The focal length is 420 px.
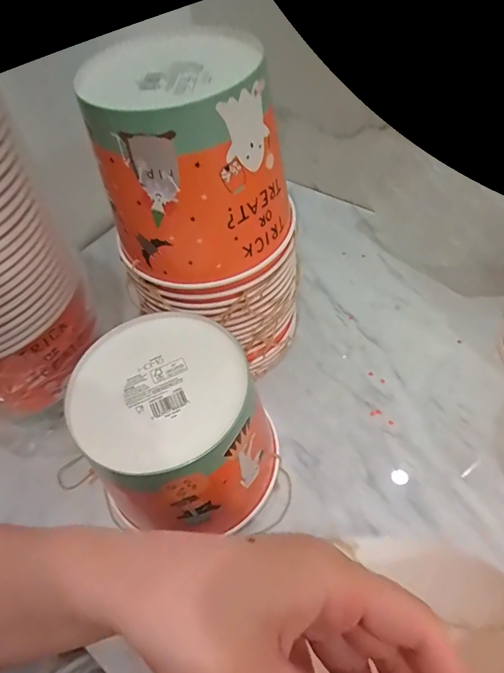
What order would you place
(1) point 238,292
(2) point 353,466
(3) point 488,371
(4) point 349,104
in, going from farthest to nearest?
(4) point 349,104
(3) point 488,371
(2) point 353,466
(1) point 238,292

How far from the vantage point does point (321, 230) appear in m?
0.60

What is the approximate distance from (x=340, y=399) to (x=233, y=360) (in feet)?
0.59

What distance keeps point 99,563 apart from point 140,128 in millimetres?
236

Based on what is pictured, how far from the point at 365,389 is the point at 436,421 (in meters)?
0.07

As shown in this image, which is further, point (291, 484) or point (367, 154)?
point (367, 154)

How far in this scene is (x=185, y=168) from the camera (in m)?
0.28

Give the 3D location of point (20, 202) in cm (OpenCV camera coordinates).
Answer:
(-16.3, -9.4, 29.8)

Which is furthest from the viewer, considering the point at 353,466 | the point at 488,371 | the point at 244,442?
the point at 488,371

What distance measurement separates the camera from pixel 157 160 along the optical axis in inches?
10.57

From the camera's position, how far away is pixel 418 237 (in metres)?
0.52

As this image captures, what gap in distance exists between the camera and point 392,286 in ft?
1.73

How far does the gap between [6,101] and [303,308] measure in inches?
13.51

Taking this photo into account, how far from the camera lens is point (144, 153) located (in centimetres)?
26.7

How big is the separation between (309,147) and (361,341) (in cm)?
29.4

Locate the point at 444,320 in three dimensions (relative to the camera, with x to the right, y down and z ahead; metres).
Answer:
(0.223, -0.018, 0.492)

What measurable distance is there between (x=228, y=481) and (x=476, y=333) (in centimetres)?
33.4

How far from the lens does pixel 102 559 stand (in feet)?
0.58

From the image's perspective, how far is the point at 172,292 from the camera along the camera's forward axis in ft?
1.17

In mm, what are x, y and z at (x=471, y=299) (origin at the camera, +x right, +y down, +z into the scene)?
(258, -43, 499)

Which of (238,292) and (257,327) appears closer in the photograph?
(238,292)

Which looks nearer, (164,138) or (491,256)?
(164,138)

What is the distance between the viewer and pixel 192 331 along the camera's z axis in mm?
327
